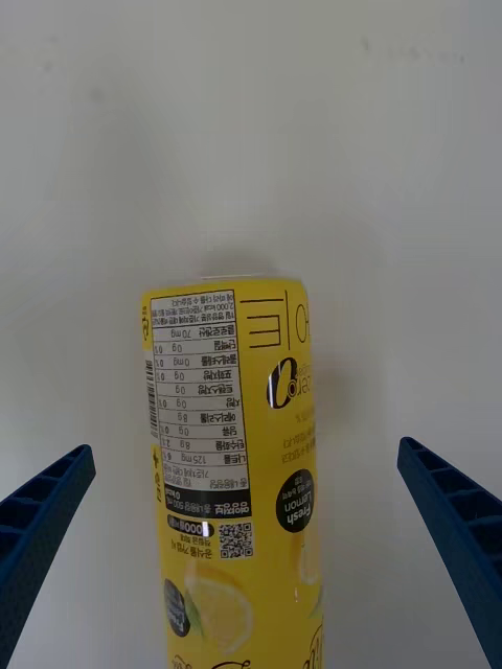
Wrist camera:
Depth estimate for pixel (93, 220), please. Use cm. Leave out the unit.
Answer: 18.7
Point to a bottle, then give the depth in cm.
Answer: (232, 471), 13.2 cm
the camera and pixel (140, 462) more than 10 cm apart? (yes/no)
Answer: Yes.
